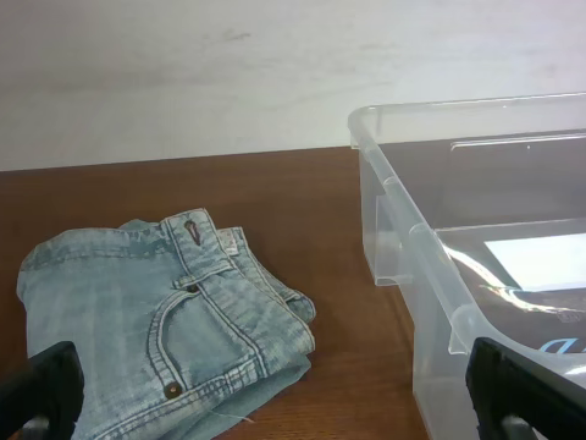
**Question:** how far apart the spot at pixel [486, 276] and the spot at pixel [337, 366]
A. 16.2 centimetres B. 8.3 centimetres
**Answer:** A

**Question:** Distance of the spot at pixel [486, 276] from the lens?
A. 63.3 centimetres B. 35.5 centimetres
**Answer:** B

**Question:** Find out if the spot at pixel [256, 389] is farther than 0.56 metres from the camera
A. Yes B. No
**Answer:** B

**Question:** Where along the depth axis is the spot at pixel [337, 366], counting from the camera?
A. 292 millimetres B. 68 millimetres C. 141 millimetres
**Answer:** A

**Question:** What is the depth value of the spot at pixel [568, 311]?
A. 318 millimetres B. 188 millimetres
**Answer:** A

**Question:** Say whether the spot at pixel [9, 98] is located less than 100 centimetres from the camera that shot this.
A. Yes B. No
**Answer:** A

